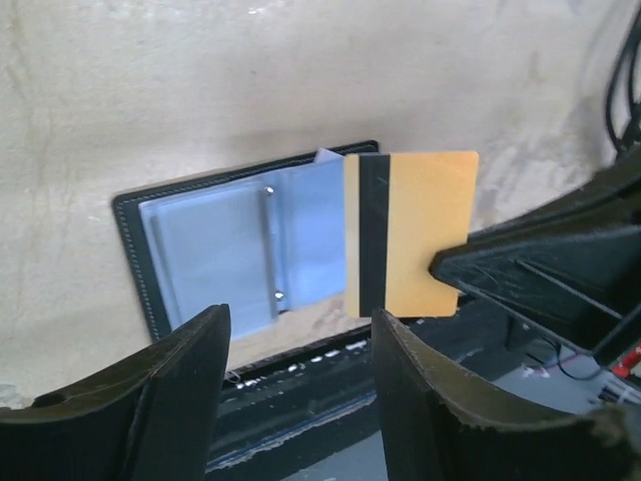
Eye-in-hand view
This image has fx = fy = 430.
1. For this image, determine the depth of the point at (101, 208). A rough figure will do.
Approx. 20 centimeters.
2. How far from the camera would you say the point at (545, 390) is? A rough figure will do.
Approx. 59 centimeters.
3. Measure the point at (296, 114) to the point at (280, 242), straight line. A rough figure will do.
Approx. 7 centimeters.
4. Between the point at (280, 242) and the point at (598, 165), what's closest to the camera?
The point at (280, 242).
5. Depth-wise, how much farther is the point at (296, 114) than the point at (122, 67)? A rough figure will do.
Approx. 5 centimeters.
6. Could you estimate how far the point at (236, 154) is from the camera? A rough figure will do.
Approx. 23 centimeters.
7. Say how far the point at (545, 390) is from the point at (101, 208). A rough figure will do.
Approx. 61 centimeters.
